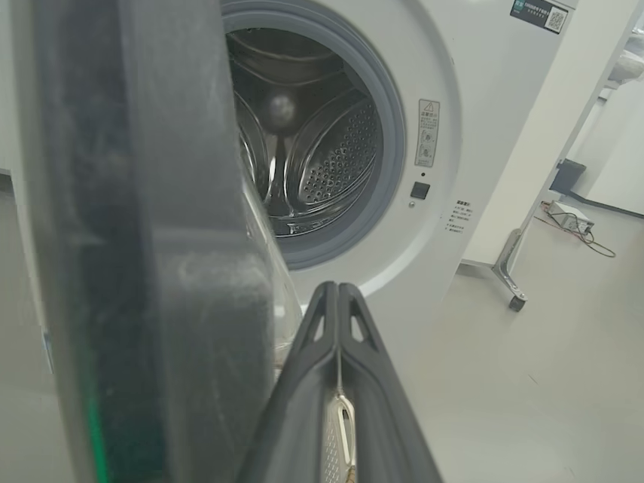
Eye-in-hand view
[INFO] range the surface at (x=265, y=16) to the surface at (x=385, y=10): 4.3 inches.
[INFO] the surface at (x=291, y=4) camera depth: 13.1 inches.
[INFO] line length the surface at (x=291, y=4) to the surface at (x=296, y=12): 0.3 inches.
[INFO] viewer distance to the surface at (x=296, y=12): 13.3 inches.
